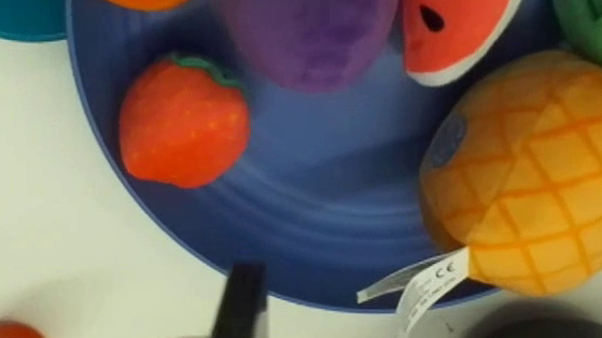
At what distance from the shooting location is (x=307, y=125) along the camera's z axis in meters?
0.35

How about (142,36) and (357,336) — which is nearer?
(142,36)

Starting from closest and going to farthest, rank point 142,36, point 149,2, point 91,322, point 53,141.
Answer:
point 149,2, point 142,36, point 53,141, point 91,322

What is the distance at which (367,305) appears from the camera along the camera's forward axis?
0.35m

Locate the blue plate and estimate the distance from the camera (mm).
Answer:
(325,193), 363 mm

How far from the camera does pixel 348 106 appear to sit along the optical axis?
34.8 cm

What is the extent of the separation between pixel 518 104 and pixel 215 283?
0.17 meters

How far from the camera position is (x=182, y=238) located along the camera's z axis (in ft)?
1.10

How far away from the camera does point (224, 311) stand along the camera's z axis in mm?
136

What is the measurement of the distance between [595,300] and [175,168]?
0.23 metres

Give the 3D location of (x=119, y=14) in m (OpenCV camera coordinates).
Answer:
(-0.071, -0.060, 0.314)

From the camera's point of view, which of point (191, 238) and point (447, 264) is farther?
point (191, 238)

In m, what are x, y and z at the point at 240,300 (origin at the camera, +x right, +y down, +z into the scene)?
(-0.011, 0.023, 0.138)

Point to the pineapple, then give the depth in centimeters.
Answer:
(546, 171), 27.9 centimeters

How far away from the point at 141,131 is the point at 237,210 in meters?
0.07

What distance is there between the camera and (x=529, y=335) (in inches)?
14.82

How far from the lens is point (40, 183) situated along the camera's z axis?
35.9 centimetres

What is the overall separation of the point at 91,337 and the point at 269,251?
0.359 ft

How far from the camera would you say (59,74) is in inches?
13.36
